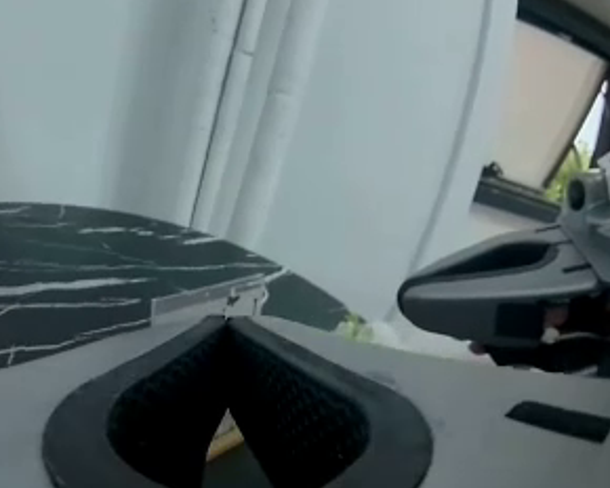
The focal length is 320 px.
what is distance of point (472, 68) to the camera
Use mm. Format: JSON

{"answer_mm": 858}

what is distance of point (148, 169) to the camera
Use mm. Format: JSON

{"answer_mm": 856}

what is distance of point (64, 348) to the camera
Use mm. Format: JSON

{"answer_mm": 248}

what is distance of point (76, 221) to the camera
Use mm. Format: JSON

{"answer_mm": 433}

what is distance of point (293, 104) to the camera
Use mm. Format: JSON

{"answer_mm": 671}

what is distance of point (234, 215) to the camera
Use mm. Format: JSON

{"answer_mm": 767}

